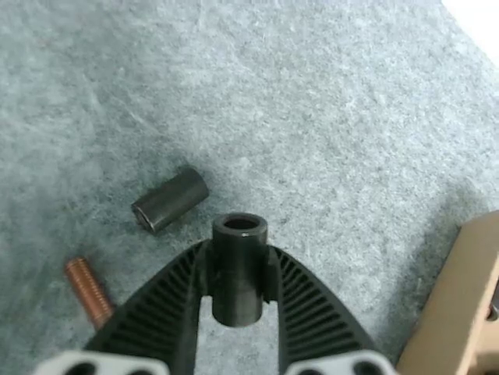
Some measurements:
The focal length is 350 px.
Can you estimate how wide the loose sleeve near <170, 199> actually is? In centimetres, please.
1.7 cm.
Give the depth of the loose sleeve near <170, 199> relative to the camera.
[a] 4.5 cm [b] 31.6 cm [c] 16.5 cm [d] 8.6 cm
[c] 16.5 cm
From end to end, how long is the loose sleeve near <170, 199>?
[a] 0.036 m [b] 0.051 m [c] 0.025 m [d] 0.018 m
[a] 0.036 m
